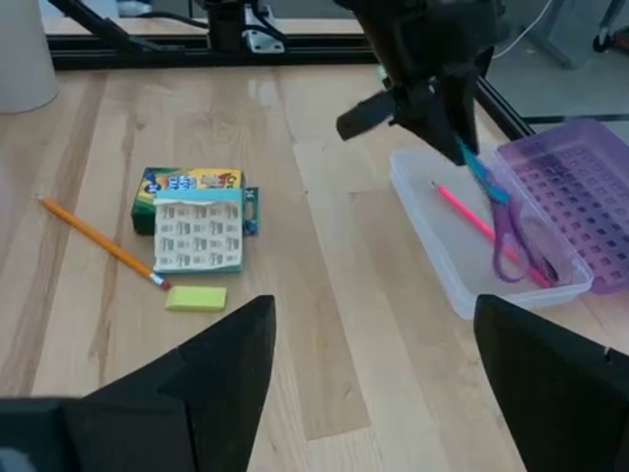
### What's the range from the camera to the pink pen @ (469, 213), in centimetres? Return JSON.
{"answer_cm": 45}

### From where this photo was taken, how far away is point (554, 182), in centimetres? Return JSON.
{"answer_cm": 48}

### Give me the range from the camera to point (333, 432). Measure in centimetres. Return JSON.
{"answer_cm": 30}

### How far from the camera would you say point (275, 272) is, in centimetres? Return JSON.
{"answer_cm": 39}

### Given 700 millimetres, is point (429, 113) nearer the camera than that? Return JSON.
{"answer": true}

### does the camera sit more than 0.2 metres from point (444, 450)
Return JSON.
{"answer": true}

